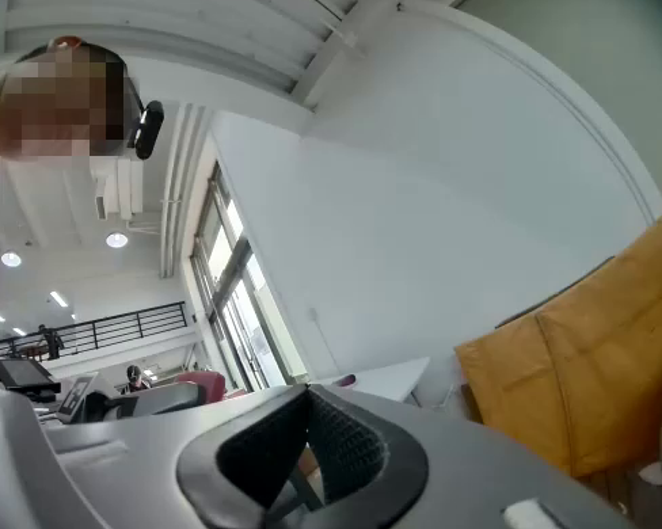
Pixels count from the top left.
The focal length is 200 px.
the spot at pixel (285, 265) z distance from camera	168 cm
foreground pick, the spot at pixel (160, 189) vs the spot at pixel (228, 162)	the spot at pixel (228, 162)
the spot at pixel (411, 243) depth estimate	101 cm
the spot at pixel (229, 311) depth value	328 cm
closer to camera (the spot at pixel (421, 269) vs the spot at pixel (255, 252))	the spot at pixel (421, 269)
measured distance the spot at pixel (229, 311) to the spot at pixel (411, 243)	327 cm
